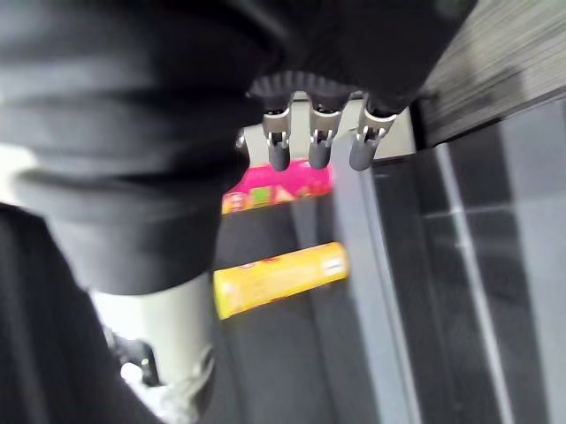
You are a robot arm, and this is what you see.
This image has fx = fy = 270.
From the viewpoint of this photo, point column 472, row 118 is 68 centimetres away.
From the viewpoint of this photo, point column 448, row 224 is 67 centimetres away.
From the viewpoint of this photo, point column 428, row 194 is 70 centimetres away.
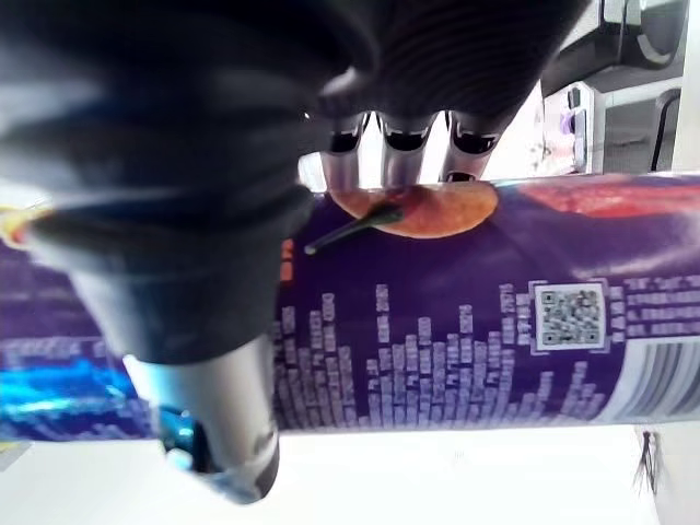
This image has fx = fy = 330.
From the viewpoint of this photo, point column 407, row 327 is 8 centimetres away.
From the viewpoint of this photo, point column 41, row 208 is 7 centimetres away.
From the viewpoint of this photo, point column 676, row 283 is 8 centimetres away.
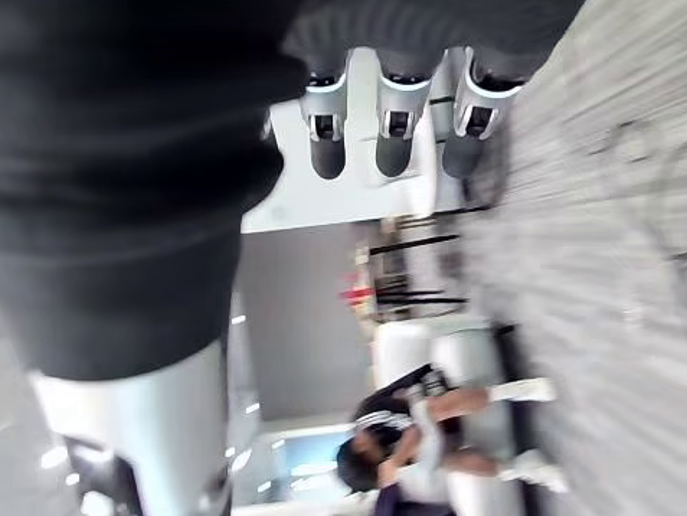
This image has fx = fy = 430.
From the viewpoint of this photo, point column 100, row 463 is 8 centimetres away.
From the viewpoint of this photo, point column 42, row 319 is 6 centimetres away.
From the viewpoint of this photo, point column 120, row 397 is 7 centimetres away.
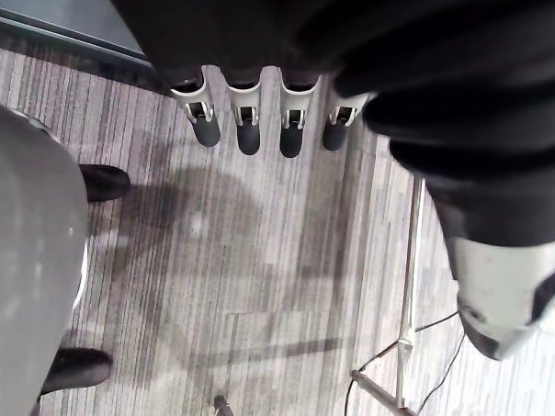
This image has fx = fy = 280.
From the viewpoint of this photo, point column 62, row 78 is 52 centimetres away.
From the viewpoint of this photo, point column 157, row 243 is 58 centimetres away.
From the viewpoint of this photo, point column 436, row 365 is 99 centimetres away.
